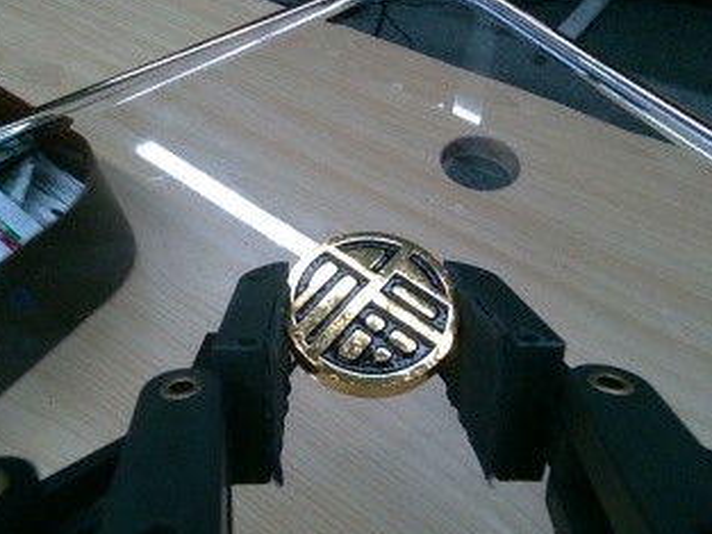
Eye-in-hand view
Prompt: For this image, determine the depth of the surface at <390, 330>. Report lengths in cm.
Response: 9.0 centimetres

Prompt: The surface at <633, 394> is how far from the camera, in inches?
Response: 2.7 inches

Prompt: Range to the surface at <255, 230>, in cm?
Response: 28.3 centimetres

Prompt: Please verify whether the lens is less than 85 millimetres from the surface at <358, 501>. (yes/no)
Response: no

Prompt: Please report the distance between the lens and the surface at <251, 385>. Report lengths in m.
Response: 0.072 metres

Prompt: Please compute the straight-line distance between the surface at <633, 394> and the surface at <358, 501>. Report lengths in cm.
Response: 16.2 centimetres

